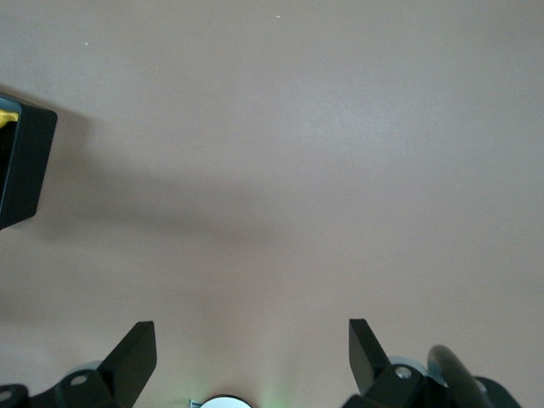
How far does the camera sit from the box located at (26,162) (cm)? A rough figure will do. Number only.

59

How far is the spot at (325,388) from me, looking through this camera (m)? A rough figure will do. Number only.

0.72

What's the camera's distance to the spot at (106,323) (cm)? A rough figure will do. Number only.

72

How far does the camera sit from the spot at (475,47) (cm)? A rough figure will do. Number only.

58

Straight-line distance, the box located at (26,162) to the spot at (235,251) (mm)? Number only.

413

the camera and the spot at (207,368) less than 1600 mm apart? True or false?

true

